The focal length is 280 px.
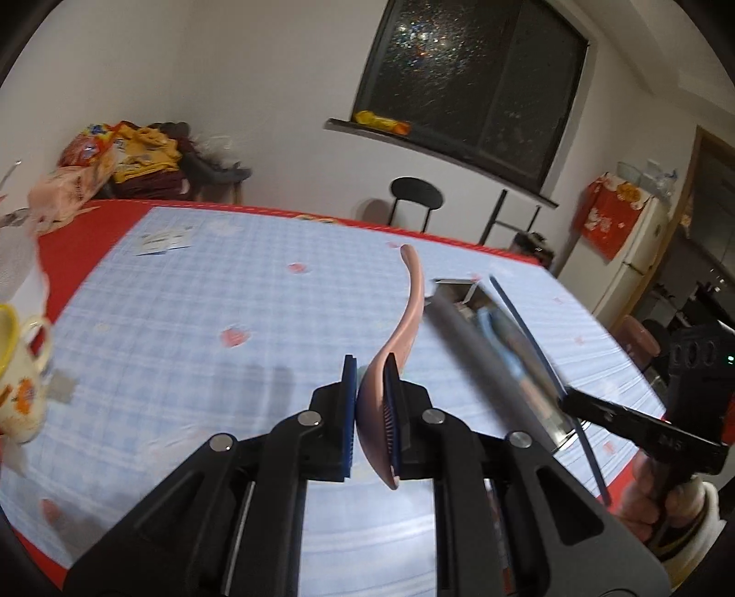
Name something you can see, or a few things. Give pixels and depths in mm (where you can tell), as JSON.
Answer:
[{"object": "table", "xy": [184, 329], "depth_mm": 251}, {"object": "pink spoon", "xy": [404, 339], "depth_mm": 130}, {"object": "cream mug", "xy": [17, 367]}]

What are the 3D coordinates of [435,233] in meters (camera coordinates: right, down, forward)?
(0.383, -0.348, 1.550)

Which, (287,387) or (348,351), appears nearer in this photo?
(287,387)

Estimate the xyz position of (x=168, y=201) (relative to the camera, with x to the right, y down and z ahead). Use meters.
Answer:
(-0.425, -0.200, 0.472)

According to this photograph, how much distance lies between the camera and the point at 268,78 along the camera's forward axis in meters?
0.878

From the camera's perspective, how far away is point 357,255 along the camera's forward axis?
0.487 meters

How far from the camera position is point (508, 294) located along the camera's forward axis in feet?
1.766

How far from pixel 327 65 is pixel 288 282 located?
1.104 metres

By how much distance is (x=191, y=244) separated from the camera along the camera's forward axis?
0.374 m

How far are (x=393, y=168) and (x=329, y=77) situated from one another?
0.539m

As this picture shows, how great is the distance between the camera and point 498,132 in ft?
4.476

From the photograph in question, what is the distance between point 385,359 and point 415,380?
188 millimetres

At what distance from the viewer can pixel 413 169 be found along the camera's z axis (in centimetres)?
129.0

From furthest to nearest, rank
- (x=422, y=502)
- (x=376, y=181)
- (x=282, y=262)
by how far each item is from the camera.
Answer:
(x=376, y=181) → (x=282, y=262) → (x=422, y=502)

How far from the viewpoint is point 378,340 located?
0.327m

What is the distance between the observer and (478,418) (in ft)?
0.867

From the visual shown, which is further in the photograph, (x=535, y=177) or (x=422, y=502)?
(x=535, y=177)

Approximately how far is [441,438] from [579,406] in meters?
0.154
